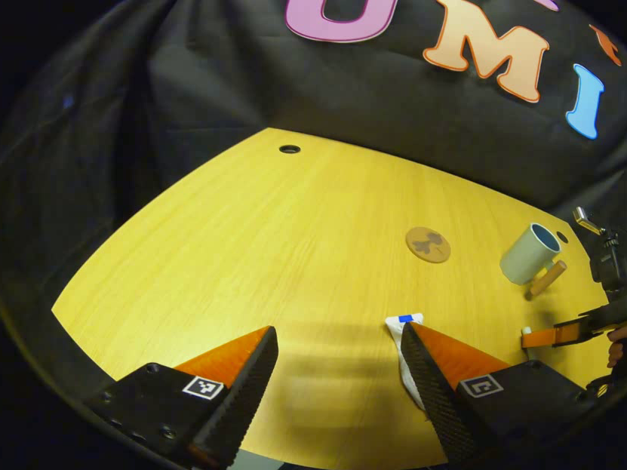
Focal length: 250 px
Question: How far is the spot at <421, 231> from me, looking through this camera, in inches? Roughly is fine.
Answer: approx. 16 inches

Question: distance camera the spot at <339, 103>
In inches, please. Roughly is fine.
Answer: approx. 22 inches

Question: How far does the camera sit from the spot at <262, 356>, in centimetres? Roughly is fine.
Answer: approx. 12 centimetres

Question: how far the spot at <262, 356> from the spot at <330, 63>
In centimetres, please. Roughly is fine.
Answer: approx. 67 centimetres

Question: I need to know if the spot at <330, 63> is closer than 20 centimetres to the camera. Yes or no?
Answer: no

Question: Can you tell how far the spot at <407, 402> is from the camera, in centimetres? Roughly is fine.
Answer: approx. 18 centimetres

